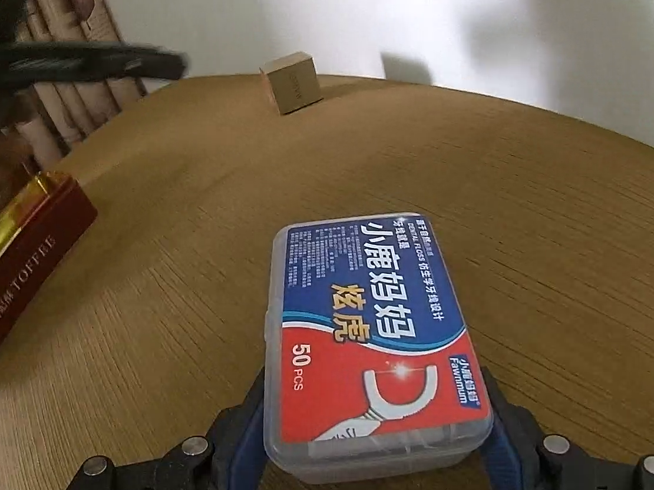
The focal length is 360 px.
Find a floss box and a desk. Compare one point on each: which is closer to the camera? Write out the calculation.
Floss box: pixel (374, 347), depth ~ 9.9 cm
Desk: pixel (613, 294), depth ~ 14.0 cm
Depths: 9.9 < 14.0
Closer: floss box
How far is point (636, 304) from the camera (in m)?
0.135
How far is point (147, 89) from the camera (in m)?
0.741
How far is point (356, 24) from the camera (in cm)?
29.6
